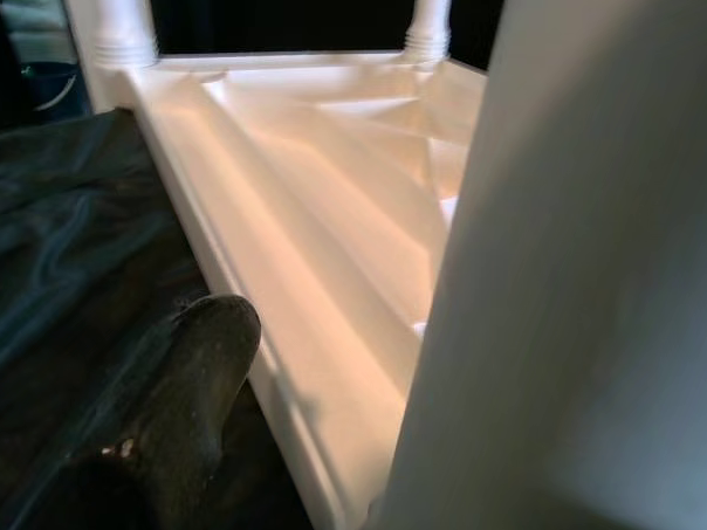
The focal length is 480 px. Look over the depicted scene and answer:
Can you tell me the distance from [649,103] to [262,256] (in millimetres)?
159

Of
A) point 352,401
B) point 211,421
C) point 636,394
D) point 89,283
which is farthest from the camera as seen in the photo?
point 89,283

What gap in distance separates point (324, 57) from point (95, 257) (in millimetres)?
305

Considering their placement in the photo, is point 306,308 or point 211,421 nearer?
point 211,421

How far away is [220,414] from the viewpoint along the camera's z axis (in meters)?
0.077

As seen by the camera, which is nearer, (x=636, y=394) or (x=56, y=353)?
(x=636, y=394)

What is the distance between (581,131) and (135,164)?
29.9cm

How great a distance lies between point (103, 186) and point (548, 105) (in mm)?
279

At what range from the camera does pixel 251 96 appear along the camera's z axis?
0.368m

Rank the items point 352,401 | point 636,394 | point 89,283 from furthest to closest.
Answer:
1. point 89,283
2. point 352,401
3. point 636,394

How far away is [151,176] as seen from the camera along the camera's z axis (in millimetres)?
295

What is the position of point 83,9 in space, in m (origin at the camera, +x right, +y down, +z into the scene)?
(-0.205, -0.193, 0.359)

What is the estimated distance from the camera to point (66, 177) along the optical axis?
0.952 ft

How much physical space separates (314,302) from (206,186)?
10.5cm

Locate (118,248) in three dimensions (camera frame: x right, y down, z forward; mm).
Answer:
(-115, -8, 232)

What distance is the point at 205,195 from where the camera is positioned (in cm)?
23.4

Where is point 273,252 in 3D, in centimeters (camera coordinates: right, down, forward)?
(-3.4, -0.6, 20.2)

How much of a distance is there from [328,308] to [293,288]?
0.056ft

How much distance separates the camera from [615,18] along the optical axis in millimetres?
62

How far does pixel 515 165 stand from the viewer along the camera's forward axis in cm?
7.6

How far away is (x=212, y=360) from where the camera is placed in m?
0.075

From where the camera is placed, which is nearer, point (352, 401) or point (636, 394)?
point (636, 394)

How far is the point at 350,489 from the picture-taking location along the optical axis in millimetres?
116
